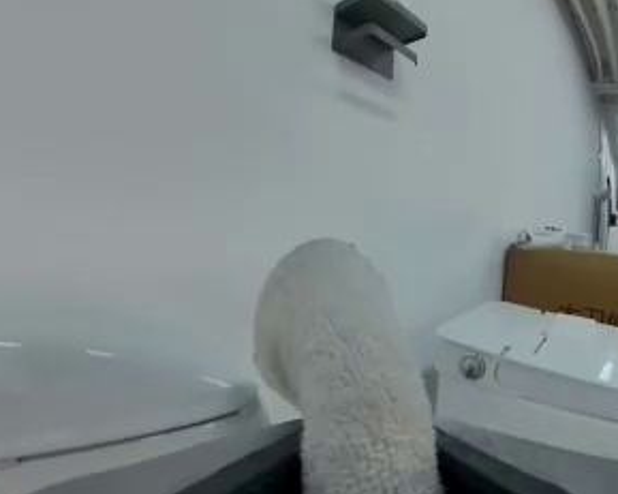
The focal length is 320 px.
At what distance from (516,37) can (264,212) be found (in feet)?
5.053

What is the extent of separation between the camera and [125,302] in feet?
1.283

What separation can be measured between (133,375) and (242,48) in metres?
0.497

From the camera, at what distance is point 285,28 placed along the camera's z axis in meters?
0.509

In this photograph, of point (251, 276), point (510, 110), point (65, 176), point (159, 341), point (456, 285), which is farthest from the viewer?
point (510, 110)

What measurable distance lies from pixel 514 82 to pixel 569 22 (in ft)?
7.431

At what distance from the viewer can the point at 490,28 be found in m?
0.997

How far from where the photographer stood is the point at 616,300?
29.70 inches

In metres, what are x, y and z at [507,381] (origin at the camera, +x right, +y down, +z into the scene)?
(0.339, 0.235, 0.463)

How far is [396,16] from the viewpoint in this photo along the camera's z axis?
55.6 centimetres

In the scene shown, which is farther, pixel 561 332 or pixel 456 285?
pixel 456 285

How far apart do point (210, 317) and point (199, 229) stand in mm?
126

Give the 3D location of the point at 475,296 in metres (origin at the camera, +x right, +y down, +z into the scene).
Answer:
(0.535, 0.158, 0.942)

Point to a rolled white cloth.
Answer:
(358, 405)

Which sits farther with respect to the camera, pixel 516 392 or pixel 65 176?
pixel 516 392

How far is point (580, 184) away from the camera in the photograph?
2.163m

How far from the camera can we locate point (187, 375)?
435 millimetres

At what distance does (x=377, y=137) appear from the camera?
651mm
